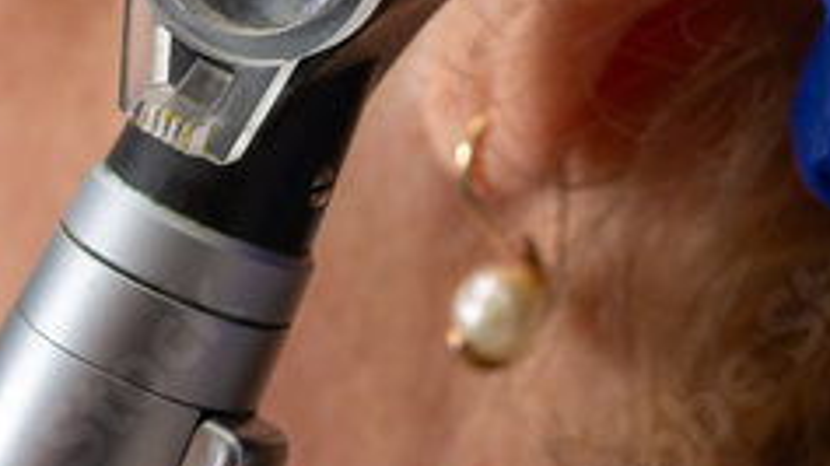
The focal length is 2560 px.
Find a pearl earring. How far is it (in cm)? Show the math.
Position in the image: (499, 285)
Edges: (478, 117), (502, 366)
Size in the image = sqrt((502 - 478)^2 + (366 - 117)^2) = 250 px
True size ≈ 2.4 cm
Distance = focal length * true size / size in the image = 2560 * 2.4 / 250 = 24.6 cm
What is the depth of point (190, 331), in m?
0.200
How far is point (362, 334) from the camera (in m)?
0.256
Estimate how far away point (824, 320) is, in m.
0.256
